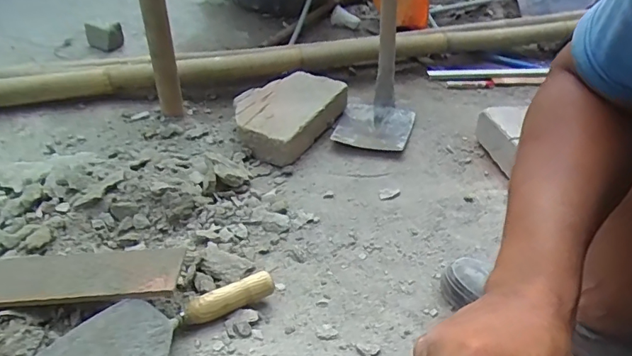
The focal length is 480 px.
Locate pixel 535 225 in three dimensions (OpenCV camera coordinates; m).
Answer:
(0.147, 0.031, 0.323)

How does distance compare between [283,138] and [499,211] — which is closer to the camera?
[499,211]

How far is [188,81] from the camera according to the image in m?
1.283

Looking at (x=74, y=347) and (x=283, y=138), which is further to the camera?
(x=283, y=138)

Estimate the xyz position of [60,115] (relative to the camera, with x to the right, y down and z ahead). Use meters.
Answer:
(-0.614, -0.149, 1.163)

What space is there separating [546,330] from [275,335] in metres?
0.420

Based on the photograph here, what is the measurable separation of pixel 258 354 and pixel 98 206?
0.382 meters

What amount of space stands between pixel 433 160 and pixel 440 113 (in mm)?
237

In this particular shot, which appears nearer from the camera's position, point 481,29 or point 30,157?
point 30,157

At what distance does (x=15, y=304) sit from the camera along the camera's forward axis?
57.7 cm

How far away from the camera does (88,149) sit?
104.0 centimetres

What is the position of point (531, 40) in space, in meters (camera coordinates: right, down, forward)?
(0.760, -0.487, 1.711)

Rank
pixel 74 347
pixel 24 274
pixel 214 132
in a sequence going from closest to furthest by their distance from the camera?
pixel 74 347 < pixel 24 274 < pixel 214 132

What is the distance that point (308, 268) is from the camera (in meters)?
0.759

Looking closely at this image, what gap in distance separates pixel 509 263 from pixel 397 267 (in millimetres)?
461

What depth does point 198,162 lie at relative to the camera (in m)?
0.987

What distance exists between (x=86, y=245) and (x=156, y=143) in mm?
356

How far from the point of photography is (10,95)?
1157 millimetres

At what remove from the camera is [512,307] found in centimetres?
27.9

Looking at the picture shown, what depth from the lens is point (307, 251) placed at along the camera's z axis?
79.2cm

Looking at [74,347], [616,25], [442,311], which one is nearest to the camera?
[616,25]

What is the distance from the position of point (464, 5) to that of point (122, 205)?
163.1cm

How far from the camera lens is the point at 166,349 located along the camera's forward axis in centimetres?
57.4
